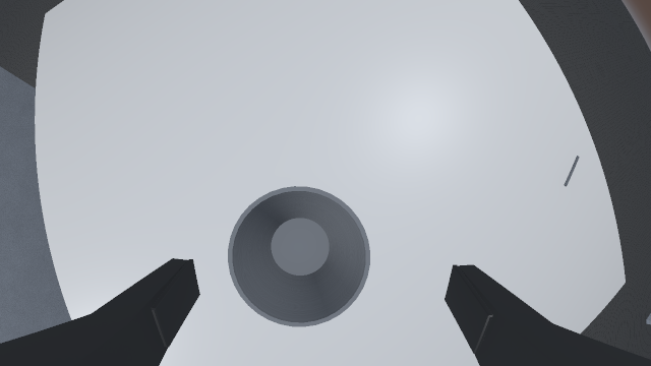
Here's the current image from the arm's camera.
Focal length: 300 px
- If I'm looking through this camera, how far away is the driver bit?
Options: 50 centimeters | 33 centimeters
- 33 centimeters
- What is the depth value of the cup?
Options: 29 centimeters | 7 centimeters | 15 centimeters | 57 centimeters
- 29 centimeters
- Question for the scene: gripper goes 49 centimeters ahead in its facing direction — is pixel 457,176 still beyond it?
Options: No | Yes
- No
- Quick one: lateral offset from the jaws to the driver bit?
Options: right 36 centimeters | left 36 centimeters
- right 36 centimeters
